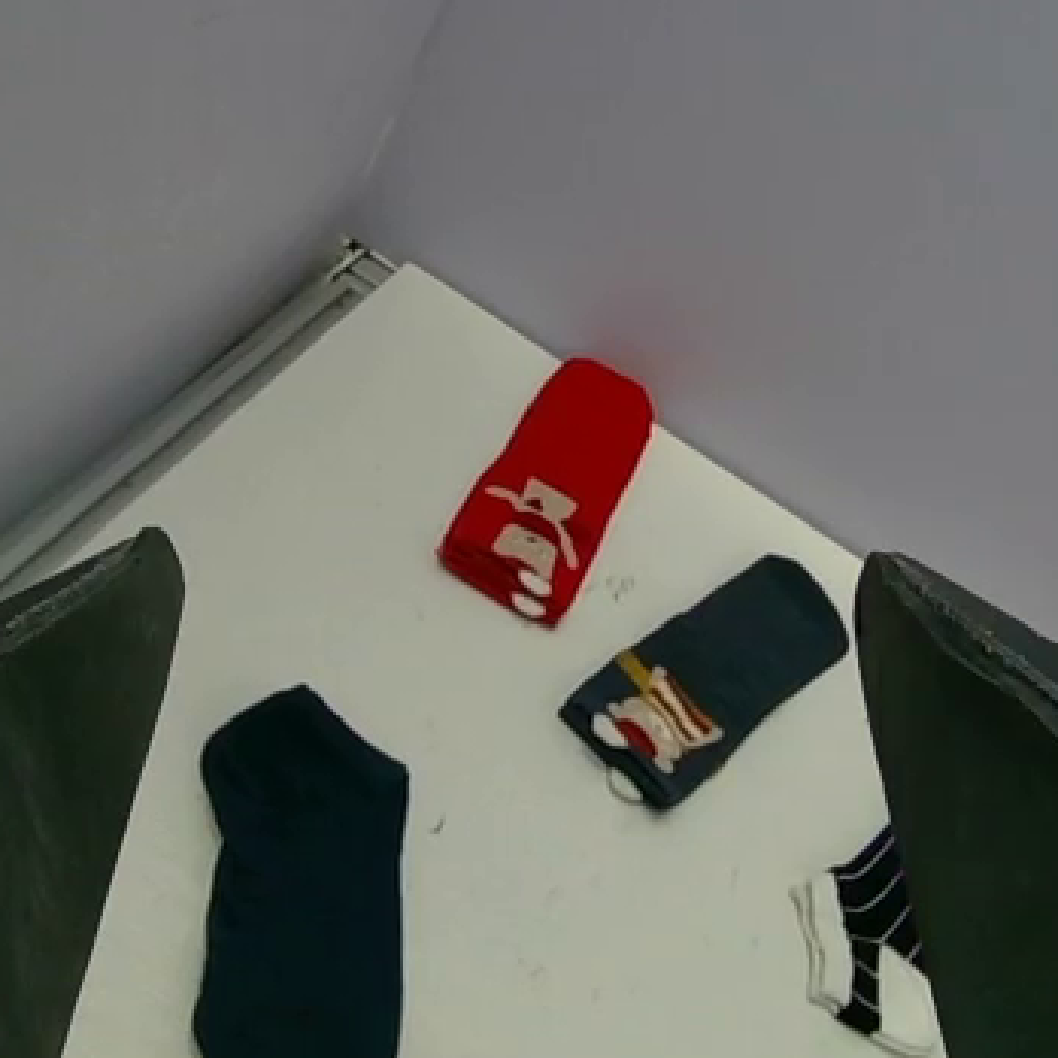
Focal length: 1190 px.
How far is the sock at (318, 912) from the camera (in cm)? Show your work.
True size: about 8.1 cm
Opposite edges: (210, 910), (398, 915)
Size in the image = sqrt((398 - 210)^2 + (915 - 910)^2) = 188 px
Distance = focal length * true size / size in the image = 1190 * 8.1 / 188 = 51.3 cm
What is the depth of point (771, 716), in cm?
71.5
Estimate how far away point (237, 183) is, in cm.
62.5
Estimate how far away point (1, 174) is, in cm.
41.9
